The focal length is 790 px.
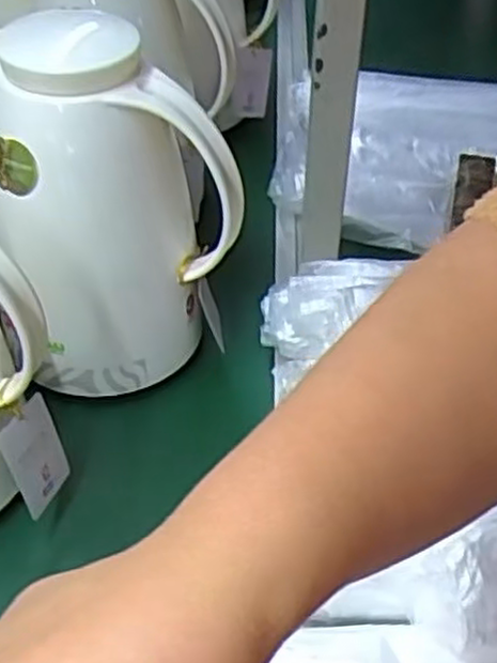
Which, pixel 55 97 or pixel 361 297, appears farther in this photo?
pixel 361 297

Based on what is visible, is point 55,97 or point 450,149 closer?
point 55,97

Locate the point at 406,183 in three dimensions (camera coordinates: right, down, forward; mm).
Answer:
(157, -146, 808)

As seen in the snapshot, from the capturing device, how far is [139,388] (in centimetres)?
61.8

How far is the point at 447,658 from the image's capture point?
401mm

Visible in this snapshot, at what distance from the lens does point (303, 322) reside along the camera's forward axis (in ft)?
1.952

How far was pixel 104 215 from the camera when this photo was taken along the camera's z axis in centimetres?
57.9

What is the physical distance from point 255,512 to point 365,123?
78.4 centimetres

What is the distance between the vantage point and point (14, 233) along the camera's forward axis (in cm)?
53.1

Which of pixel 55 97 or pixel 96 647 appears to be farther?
pixel 55 97

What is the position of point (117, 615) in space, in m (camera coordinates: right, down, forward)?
(-0.037, 0.079, 0.214)

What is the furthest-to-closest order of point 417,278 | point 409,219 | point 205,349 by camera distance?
point 409,219 → point 205,349 → point 417,278

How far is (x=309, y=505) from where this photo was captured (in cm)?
22.7

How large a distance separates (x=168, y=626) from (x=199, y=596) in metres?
0.011

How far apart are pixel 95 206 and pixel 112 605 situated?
0.401 metres

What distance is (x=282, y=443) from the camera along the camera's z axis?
242 mm

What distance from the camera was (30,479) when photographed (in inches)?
19.97

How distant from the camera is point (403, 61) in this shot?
1.055 m

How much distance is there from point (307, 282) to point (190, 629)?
1.307 feet

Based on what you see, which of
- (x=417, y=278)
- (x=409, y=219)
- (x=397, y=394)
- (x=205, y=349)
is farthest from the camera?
(x=409, y=219)

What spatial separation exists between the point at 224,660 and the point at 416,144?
30.32 inches

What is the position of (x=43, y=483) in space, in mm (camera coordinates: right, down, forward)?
(-136, 101, 516)

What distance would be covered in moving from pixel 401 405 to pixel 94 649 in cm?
11.6
